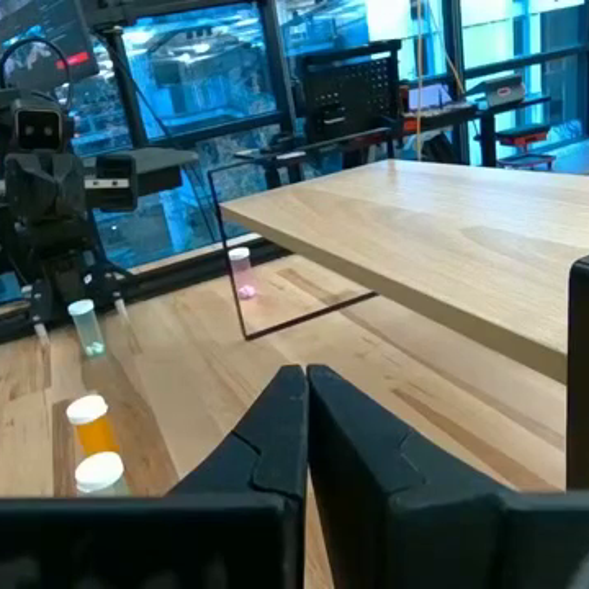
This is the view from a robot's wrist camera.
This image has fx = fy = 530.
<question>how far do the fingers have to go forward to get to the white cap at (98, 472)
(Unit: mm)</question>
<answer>The along-axis distance from the fingertips to the white cap at (98, 472) works out to 149 mm.</answer>
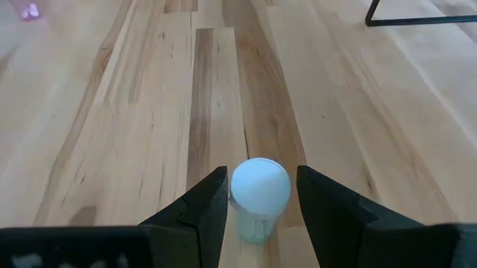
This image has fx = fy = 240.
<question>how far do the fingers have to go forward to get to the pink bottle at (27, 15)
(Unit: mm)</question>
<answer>The along-axis distance from the fingertips to the pink bottle at (27, 15) works out to 220 mm.</answer>
